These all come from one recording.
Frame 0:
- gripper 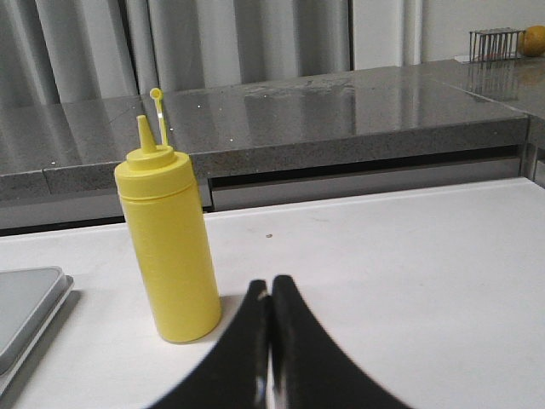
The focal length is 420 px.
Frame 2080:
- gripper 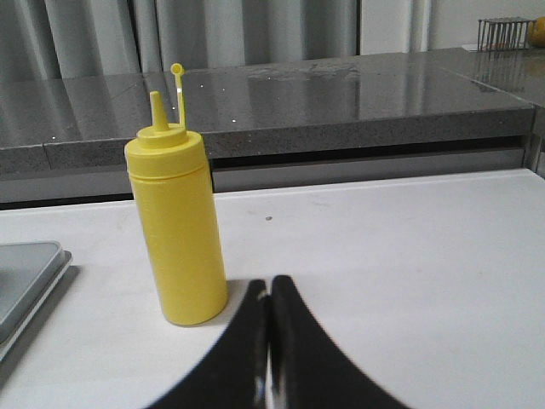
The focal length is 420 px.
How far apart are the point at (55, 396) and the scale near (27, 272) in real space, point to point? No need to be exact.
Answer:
14 cm
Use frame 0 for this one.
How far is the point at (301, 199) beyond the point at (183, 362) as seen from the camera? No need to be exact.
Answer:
27 cm
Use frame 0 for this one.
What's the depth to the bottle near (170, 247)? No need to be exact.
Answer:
34 cm
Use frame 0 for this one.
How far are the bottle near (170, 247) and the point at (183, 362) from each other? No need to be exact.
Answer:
10 cm
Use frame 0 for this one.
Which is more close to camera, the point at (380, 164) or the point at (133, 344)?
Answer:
the point at (133, 344)
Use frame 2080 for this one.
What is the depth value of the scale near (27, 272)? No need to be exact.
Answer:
41 cm
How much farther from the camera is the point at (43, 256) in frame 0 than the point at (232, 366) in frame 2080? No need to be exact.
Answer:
49 cm
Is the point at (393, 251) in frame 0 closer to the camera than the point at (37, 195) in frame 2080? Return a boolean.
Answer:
true
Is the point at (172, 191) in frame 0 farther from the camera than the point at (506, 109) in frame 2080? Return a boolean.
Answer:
false
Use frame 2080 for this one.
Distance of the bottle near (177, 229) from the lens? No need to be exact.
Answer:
34 cm
